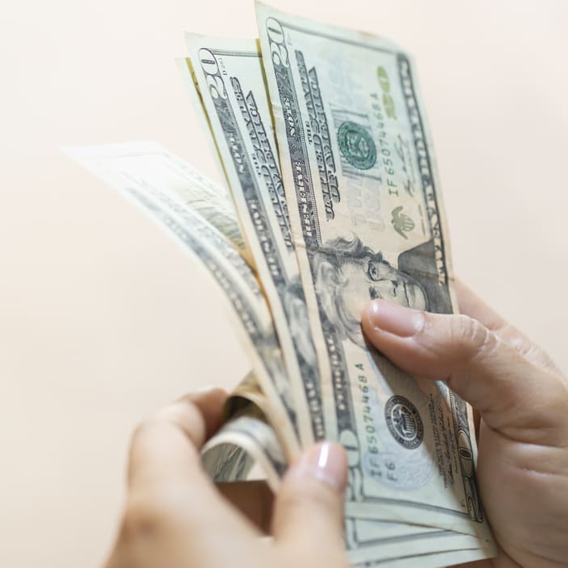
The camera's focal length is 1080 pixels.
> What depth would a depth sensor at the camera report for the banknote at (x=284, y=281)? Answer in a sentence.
It's roughly 0.286 m from the lens.
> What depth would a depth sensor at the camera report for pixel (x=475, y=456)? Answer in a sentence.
It's roughly 0.319 m from the lens.
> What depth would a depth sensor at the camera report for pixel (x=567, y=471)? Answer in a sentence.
It's roughly 0.306 m from the lens.
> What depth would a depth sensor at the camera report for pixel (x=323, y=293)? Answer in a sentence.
It's roughly 0.294 m from the lens.
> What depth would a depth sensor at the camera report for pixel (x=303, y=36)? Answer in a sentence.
It's roughly 0.325 m from the lens.
